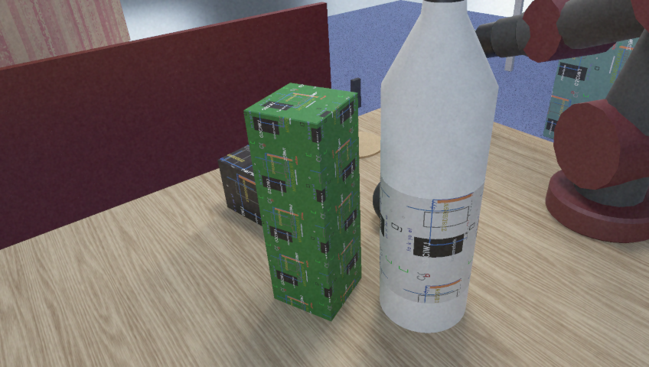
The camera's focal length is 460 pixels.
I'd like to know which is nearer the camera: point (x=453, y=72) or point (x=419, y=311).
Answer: Point (x=453, y=72).
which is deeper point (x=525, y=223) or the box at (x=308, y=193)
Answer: Point (x=525, y=223).
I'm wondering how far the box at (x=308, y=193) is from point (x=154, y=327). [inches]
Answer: 8.9 inches.
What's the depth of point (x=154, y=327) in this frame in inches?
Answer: 18.2 inches.
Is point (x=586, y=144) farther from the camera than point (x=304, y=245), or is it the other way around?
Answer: Point (x=586, y=144).
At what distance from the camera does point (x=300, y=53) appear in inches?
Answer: 43.9 inches.
